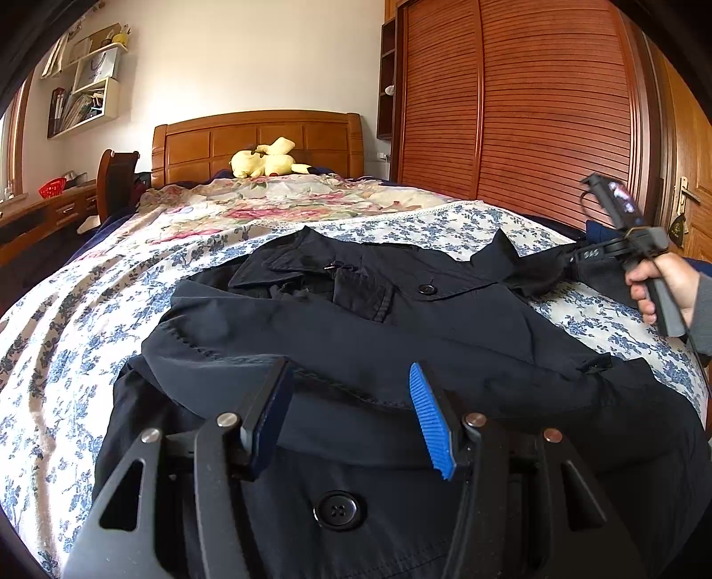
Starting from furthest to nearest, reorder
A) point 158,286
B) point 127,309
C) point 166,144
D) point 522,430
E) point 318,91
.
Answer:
point 318,91 → point 166,144 → point 158,286 → point 127,309 → point 522,430

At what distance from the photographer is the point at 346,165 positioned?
5.772ft

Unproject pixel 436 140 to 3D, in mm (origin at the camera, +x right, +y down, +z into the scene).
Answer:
(430, -806, 1209)

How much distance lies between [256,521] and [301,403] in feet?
0.251

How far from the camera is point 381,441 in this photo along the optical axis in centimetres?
13.6

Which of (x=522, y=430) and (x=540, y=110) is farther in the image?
(x=540, y=110)

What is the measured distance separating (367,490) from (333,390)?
6.9cm

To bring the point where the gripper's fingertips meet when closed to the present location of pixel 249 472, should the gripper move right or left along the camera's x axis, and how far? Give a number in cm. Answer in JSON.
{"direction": "left", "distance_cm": 2.9}

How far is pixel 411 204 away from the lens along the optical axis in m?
0.885

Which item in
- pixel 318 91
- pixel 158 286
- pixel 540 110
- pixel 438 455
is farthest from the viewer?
pixel 318 91

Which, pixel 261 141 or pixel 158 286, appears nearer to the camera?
pixel 158 286

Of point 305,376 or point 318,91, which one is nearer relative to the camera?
point 305,376

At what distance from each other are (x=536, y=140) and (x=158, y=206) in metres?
1.604

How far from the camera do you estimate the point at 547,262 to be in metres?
0.379

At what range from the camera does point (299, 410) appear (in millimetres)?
149

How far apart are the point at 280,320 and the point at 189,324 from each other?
0.093 meters

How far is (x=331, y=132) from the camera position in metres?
1.650

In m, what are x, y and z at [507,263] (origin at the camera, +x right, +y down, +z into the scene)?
(0.219, -0.046, 0.344)

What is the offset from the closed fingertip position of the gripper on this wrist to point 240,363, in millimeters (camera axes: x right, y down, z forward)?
(-82, 14, 52)

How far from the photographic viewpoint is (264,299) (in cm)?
26.8

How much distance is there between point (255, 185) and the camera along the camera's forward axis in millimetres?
1295

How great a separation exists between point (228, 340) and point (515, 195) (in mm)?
1042

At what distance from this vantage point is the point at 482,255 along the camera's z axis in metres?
0.383

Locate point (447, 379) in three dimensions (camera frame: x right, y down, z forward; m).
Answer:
(0.074, 0.065, 0.199)

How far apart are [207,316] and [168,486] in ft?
0.709

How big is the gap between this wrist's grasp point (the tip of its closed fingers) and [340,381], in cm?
7.9

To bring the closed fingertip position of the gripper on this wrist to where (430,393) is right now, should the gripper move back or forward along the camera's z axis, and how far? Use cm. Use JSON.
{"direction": "back", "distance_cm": 3.9}
